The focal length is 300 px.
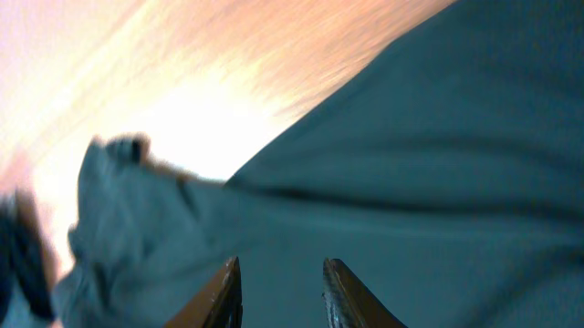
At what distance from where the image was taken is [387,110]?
20.8 cm

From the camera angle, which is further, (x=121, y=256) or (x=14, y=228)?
(x=14, y=228)

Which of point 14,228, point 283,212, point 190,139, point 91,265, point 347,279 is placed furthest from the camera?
point 14,228

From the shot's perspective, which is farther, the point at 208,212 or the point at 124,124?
the point at 124,124

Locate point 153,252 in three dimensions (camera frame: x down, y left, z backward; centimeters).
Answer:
(10.0, 15.0, -32.7)

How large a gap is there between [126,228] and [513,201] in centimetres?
38.4

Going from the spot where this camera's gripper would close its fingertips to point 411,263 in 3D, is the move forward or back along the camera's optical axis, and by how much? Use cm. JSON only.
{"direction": "forward", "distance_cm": 9.9}

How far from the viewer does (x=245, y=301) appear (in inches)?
10.27

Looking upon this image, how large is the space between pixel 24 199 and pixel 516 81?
2.373 ft

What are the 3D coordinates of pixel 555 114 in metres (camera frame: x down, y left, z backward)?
(-0.027, -0.146, -0.161)

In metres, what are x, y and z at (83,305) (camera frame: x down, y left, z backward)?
(0.187, 0.269, -0.384)

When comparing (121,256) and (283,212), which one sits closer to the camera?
(283,212)

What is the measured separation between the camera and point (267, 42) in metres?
0.268

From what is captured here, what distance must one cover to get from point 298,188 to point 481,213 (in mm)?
126

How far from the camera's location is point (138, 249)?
0.343 m

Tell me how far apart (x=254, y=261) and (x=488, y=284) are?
172 millimetres

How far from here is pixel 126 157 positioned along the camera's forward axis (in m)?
0.354

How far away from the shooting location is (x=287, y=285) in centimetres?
24.1

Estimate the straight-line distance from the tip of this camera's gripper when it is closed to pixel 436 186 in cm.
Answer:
13.5

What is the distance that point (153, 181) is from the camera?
33.9 centimetres

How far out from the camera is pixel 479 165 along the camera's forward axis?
0.582 ft

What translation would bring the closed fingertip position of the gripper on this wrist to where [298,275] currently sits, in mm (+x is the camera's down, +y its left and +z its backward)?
(55, -8, -141)

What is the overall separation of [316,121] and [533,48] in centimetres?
14.0

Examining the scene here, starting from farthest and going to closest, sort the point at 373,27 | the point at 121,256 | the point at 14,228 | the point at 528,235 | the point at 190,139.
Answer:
the point at 14,228, the point at 121,256, the point at 190,139, the point at 373,27, the point at 528,235

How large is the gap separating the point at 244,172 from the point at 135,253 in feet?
0.604

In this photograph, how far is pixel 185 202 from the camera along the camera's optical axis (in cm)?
30.8

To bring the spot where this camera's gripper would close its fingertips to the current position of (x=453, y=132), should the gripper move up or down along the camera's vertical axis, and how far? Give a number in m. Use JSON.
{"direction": "up", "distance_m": 0.054}
